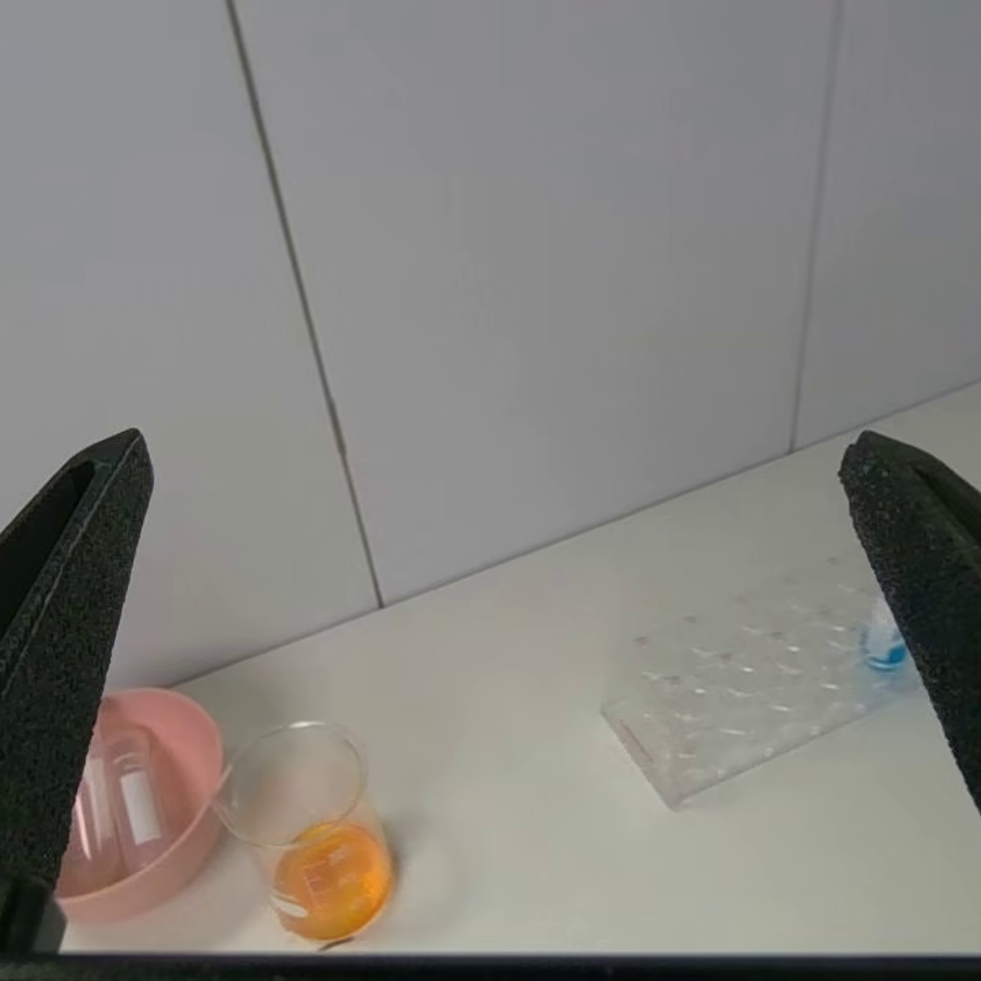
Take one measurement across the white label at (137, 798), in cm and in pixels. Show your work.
True size ≈ 4.4 cm
Endpoints: (132, 773), (148, 840)
Apparent size = sqrt((148 - 132)^2 + (840 - 773)^2) = 69 px
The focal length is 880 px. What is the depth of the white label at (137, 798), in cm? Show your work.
Depth = focal length * true size / apparent size = 880 * 4.4 / 69 = 56.1 cm
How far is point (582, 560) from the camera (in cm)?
72.4
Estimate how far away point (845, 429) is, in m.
0.80
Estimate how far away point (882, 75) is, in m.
0.61
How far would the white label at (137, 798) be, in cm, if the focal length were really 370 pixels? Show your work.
Depth = focal length * true size / apparent size = 370 * 4.4 / 69 = 23.6 cm
